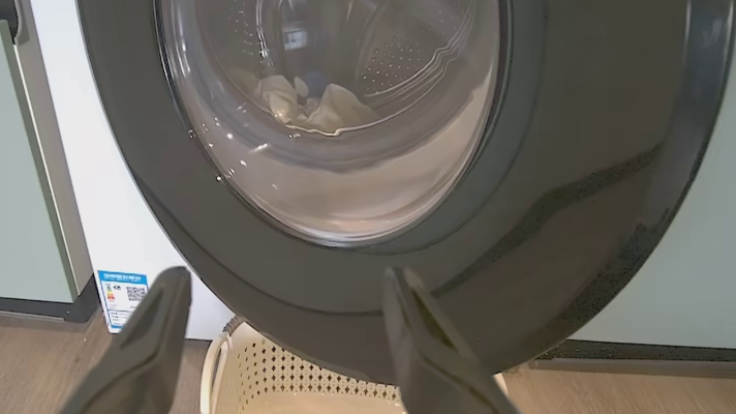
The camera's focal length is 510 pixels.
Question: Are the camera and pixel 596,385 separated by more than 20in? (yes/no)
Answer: Yes.

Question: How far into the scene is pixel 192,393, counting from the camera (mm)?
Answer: That's 644mm.

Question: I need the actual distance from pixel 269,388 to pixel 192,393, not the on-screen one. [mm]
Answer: Just about 109mm.

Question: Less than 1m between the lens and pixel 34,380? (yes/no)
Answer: Yes.

